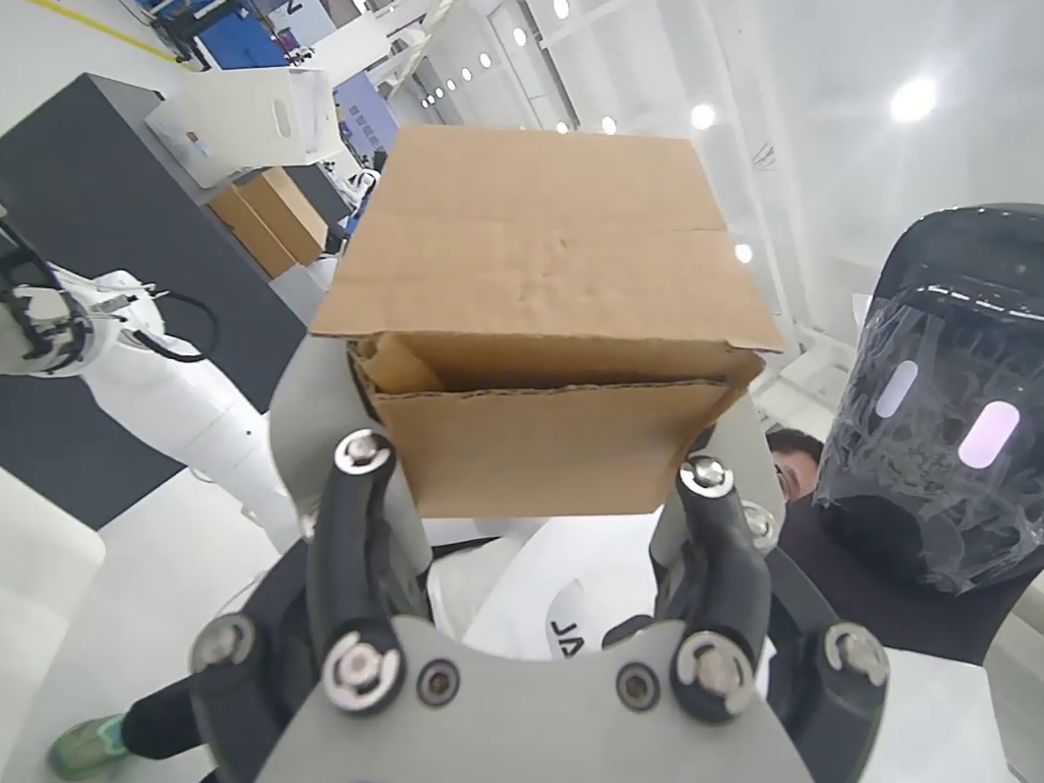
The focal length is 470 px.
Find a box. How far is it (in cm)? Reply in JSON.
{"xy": [542, 308], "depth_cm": 8.6}
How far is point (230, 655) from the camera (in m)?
0.071
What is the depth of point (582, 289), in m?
0.090
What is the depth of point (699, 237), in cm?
10.0
